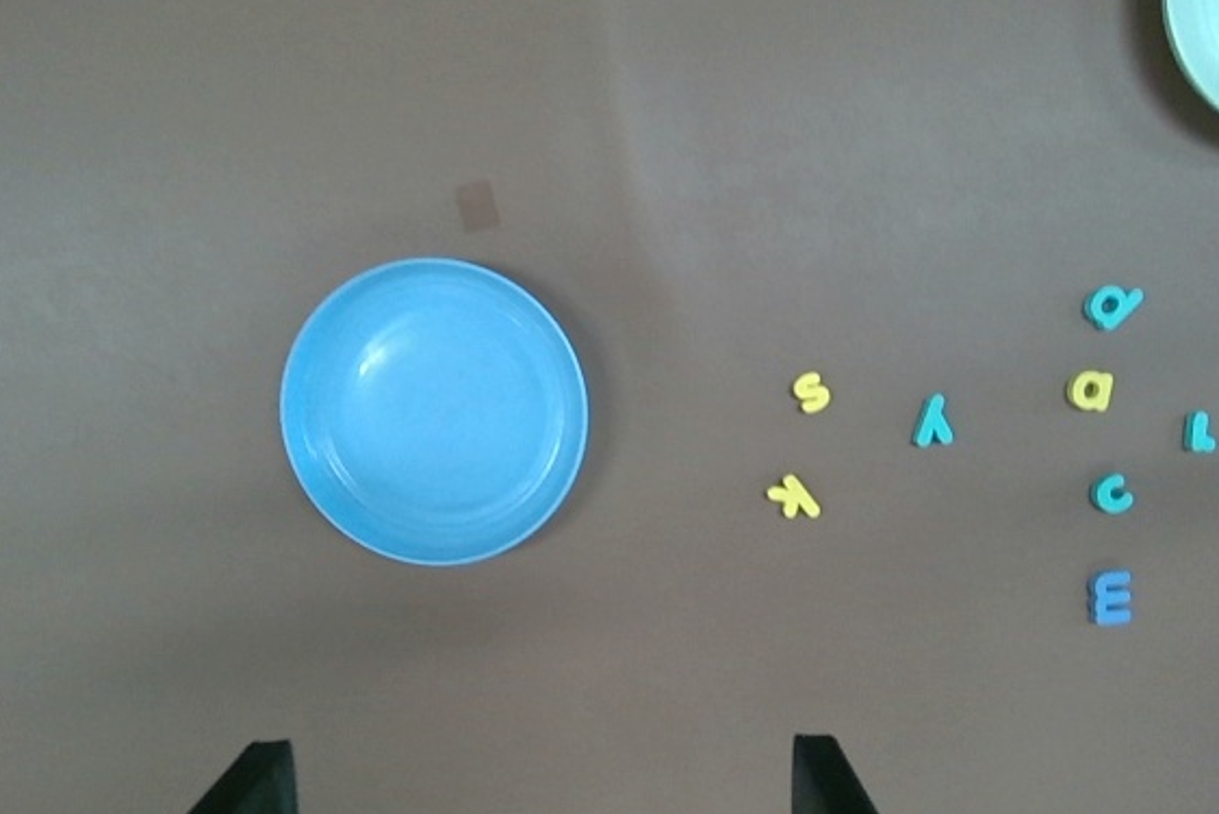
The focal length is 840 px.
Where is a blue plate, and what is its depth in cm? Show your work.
Location: (432, 387)
Edges: (280, 412), (586, 412)
Span in pixels = 586 − 280 = 306 px
Real span ≈ 19.7 cm
Distance from the camera = focal length × real span ÷ span in pixels = 840 × 19.7 ÷ 306 = 54.1 cm
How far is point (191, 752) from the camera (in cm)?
60.3
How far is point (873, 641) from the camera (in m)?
0.582
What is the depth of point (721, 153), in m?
0.536
